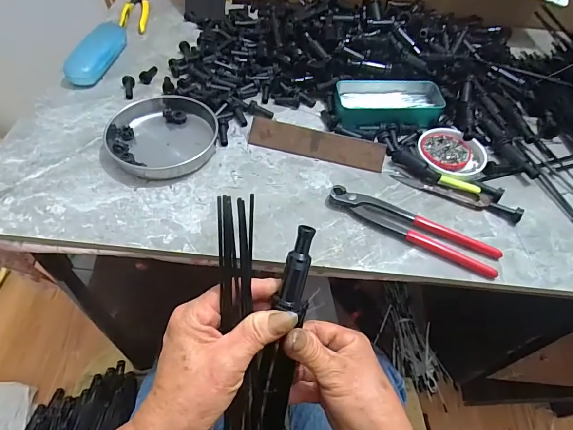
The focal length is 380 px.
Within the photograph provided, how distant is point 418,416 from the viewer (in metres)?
1.009

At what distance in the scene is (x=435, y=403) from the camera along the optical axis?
3.406 feet

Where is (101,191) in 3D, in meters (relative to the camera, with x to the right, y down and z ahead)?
(-0.224, -0.028, 0.454)

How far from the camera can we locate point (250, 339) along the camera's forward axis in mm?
263

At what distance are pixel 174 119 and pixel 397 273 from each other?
365 millimetres

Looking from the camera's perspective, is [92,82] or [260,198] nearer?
[260,198]

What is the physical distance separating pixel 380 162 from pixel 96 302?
1098mm

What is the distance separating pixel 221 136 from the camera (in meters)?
0.511

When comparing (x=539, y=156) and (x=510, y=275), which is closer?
(x=510, y=275)

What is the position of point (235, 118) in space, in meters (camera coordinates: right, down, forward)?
(-0.075, -0.141, 0.545)

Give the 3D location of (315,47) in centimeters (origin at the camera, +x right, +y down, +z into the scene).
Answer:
(4.7, -27.2, 61.0)

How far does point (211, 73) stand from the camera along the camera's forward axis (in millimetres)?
598

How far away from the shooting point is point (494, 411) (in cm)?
103.4

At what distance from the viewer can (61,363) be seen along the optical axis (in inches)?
41.89

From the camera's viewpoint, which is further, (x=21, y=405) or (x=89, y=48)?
(x=21, y=405)

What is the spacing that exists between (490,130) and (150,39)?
602mm

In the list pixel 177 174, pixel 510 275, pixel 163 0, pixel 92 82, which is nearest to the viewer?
pixel 510 275

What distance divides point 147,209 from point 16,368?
966 mm

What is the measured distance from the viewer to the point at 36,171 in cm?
46.8

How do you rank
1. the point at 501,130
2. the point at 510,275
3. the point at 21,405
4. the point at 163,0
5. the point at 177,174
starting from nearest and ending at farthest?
1. the point at 510,275
2. the point at 177,174
3. the point at 501,130
4. the point at 163,0
5. the point at 21,405

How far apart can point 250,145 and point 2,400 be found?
3.355ft

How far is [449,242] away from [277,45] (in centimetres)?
43.9

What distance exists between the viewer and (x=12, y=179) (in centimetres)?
45.9
